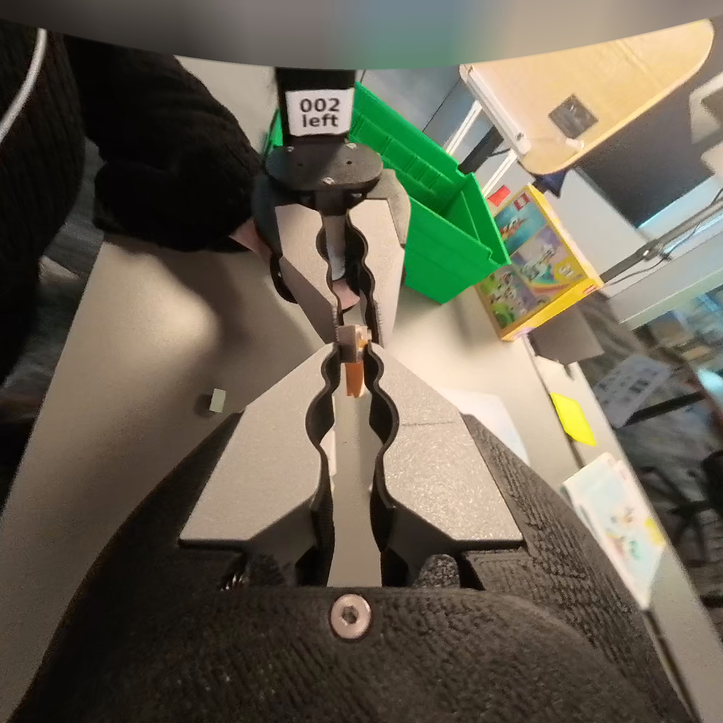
front-most of the surface at (632, 167), the surface at (658, 429) = surface at (632, 167)
front-most of the surface at (609, 304), the surface at (641, 503) = surface at (641, 503)
front-most of the surface at (193, 429), the surface at (51, 634) = surface at (51, 634)
